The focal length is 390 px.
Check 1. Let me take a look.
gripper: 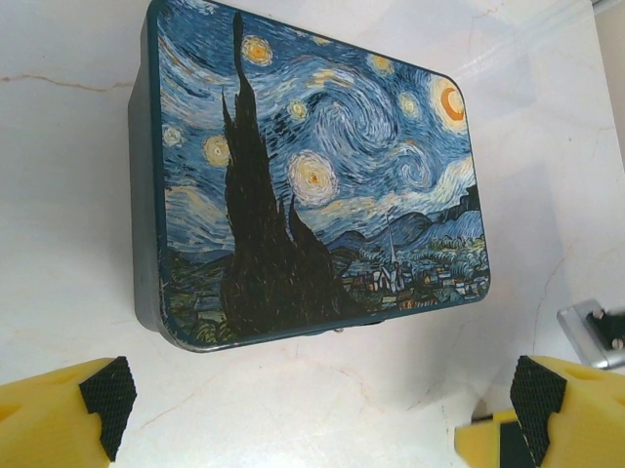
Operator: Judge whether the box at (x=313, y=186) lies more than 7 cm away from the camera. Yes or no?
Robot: Yes.
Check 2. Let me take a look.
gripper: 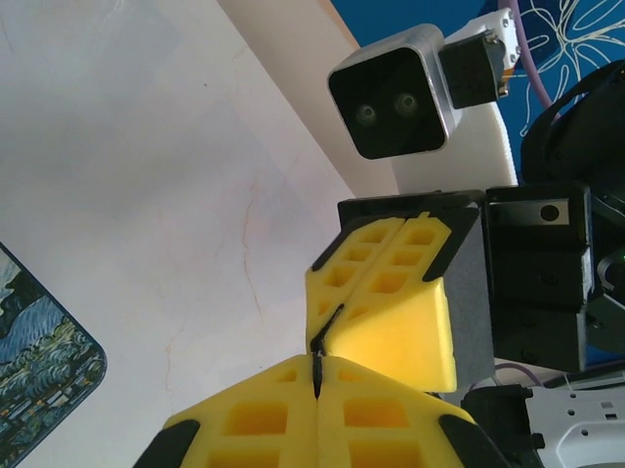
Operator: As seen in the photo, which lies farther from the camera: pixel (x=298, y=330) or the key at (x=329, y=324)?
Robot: Seen from the camera, of pixel (x=298, y=330) and the key at (x=329, y=324) the further one is pixel (x=298, y=330).
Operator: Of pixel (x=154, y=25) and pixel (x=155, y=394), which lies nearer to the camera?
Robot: Between pixel (x=154, y=25) and pixel (x=155, y=394), the one that comes first in depth is pixel (x=155, y=394).
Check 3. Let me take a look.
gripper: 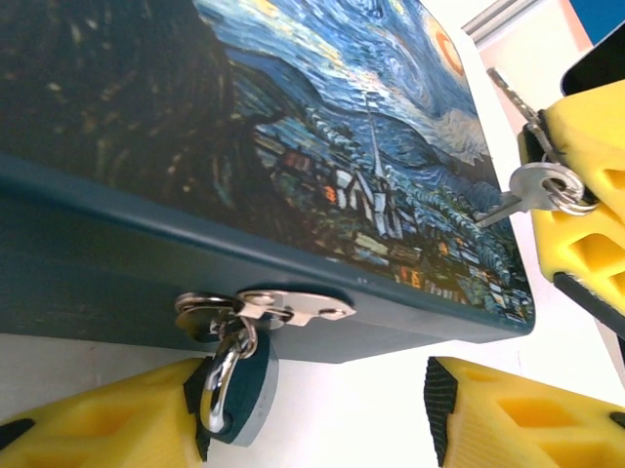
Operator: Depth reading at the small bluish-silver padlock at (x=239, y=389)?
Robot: The distance between the lens and the small bluish-silver padlock at (x=239, y=389) is 8.8 cm.
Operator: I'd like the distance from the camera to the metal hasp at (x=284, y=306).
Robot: In this image, the depth of the metal hasp at (x=284, y=306) is roughly 6.8 cm.
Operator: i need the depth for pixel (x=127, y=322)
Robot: Measured from the camera, pixel (x=127, y=322) is 8.5 cm away.
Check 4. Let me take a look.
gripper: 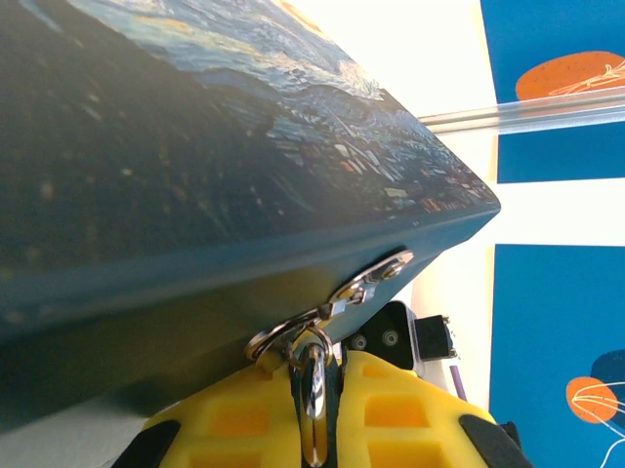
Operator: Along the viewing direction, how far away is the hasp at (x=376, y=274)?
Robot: The hasp at (x=376, y=274) is at a depth of 7.9 cm.
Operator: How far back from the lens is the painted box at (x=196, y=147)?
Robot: The image puts the painted box at (x=196, y=147) at a depth of 5.4 cm.
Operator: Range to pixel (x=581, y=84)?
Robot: From the lens, pixel (x=581, y=84) is about 61.0 cm away.
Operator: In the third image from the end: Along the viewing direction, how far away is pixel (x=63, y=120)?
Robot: The depth of pixel (x=63, y=120) is 30.8 cm.
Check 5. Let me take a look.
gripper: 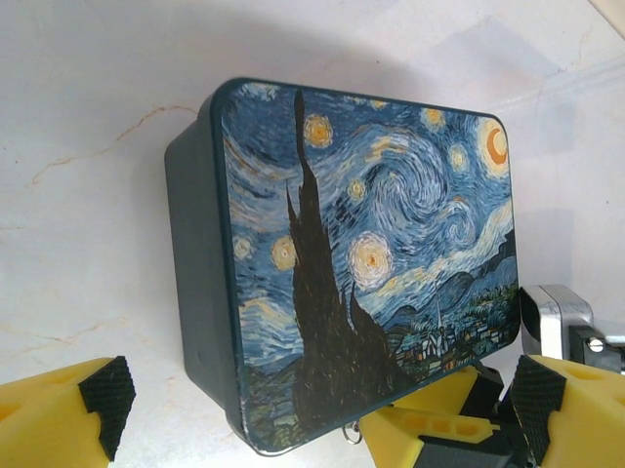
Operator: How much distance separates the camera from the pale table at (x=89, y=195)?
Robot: The camera depth at the pale table at (x=89, y=195) is 16.5 cm.
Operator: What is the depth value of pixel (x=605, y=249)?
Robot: From the lens, pixel (x=605, y=249) is about 47.9 cm away.
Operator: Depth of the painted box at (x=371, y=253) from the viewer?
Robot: The painted box at (x=371, y=253) sits 15.6 cm from the camera.
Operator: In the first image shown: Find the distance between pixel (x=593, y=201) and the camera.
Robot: Relative to the camera, pixel (x=593, y=201) sits at a depth of 47.8 cm.
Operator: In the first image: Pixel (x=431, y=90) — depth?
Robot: From where the picture was taken, pixel (x=431, y=90) is about 20.8 cm away.
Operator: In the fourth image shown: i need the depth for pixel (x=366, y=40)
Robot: Seen from the camera, pixel (x=366, y=40) lies at a depth of 48.7 cm.
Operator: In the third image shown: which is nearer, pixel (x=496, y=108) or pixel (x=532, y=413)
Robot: Between pixel (x=496, y=108) and pixel (x=532, y=413), the lens is nearest to pixel (x=532, y=413).
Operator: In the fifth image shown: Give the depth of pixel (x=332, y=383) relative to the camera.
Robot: Pixel (x=332, y=383) sits 14.3 cm from the camera.
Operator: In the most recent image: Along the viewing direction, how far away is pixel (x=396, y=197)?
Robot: The distance from the camera to pixel (x=396, y=197) comes out to 16.5 cm.
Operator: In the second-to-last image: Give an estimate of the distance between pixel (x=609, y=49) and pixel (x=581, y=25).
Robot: A straight line from pixel (x=609, y=49) to pixel (x=581, y=25) would be 7.3 cm long.
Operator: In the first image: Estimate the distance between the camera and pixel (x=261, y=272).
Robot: Pixel (x=261, y=272) appears at a camera distance of 13.8 cm.
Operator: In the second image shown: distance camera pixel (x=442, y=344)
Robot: The estimated depth of pixel (x=442, y=344) from the camera is 10.7 cm.
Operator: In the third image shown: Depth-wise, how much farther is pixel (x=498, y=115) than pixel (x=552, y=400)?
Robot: Along the optical axis, pixel (x=498, y=115) is offset behind pixel (x=552, y=400) by 47.8 cm.
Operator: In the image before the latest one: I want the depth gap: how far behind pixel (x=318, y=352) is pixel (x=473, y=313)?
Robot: Depth-wise, pixel (x=473, y=313) exceeds pixel (x=318, y=352) by 58.2 cm.
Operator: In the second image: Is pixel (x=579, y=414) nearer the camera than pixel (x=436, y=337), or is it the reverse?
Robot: In the comparison between pixel (x=579, y=414) and pixel (x=436, y=337), the closer to the camera is pixel (x=436, y=337).
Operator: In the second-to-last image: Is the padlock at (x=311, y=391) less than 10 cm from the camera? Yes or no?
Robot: Yes.
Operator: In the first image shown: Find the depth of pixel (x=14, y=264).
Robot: Looking through the camera, pixel (x=14, y=264) is about 15.9 cm away.
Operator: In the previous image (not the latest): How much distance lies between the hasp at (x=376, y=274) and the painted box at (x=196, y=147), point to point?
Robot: The painted box at (x=196, y=147) lies at a distance from the hasp at (x=376, y=274) of about 4.4 cm.
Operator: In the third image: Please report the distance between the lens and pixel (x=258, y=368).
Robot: Pixel (x=258, y=368) has a depth from the camera of 9.0 cm.
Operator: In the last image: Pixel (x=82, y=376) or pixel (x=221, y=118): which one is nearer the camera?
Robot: Looking at pixel (x=82, y=376) and pixel (x=221, y=118), what sits nearer the lens is pixel (x=82, y=376).
